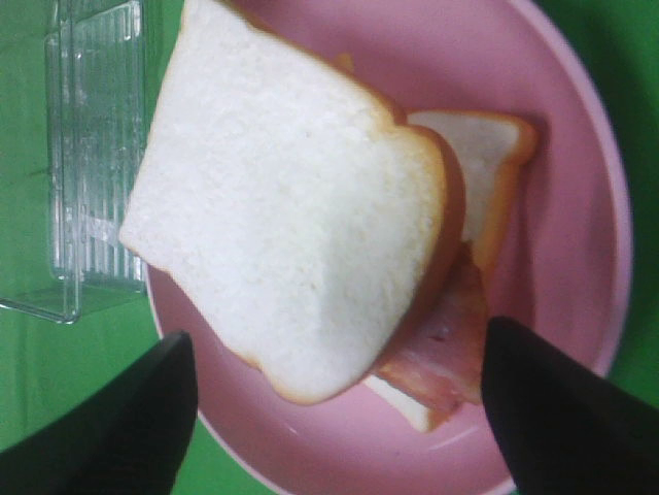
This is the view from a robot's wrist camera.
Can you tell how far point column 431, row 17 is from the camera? Roughly 17.8 cm from the viewpoint.
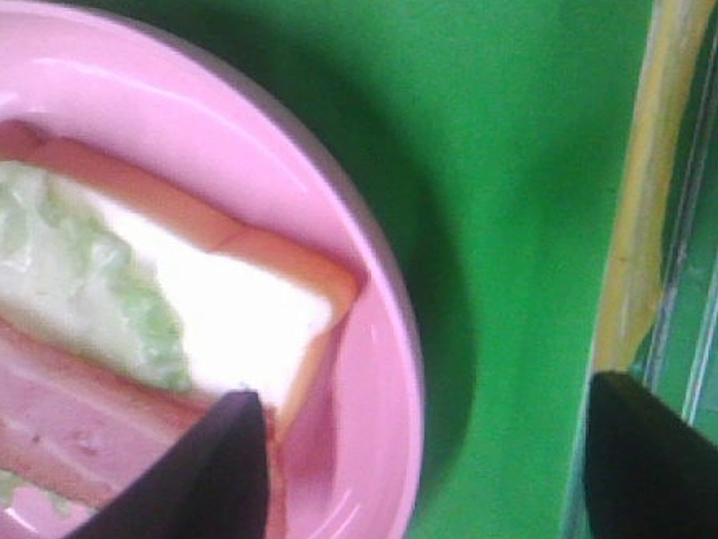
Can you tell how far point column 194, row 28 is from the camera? Roughly 22.8 cm from the viewpoint.
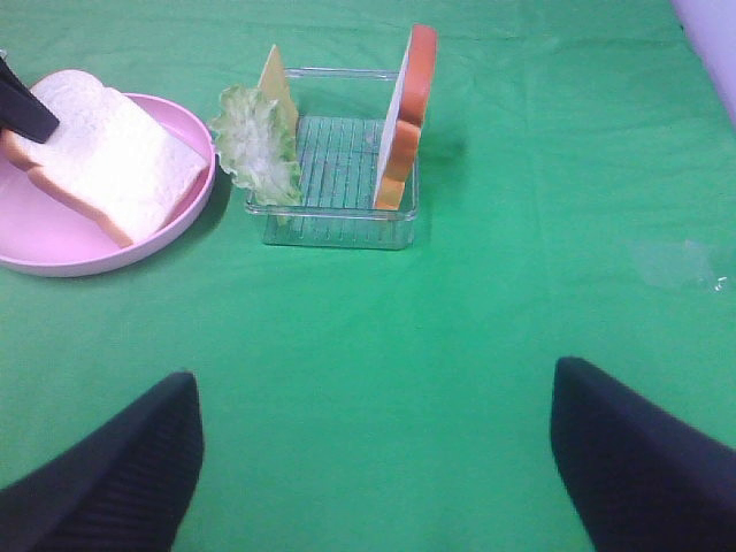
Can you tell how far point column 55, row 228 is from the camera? Roughly 46.4 cm from the viewpoint.
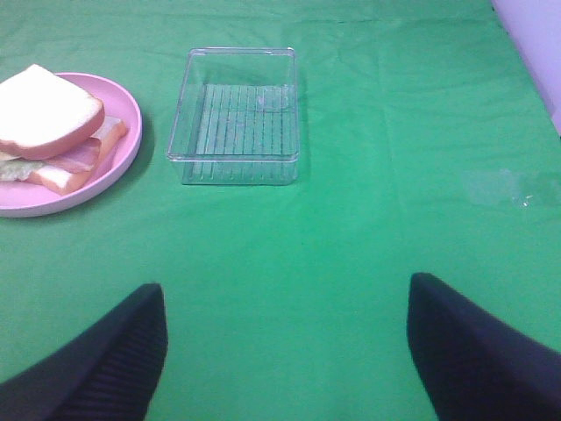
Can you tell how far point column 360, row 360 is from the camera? Roughly 34.8 cm from the viewpoint.
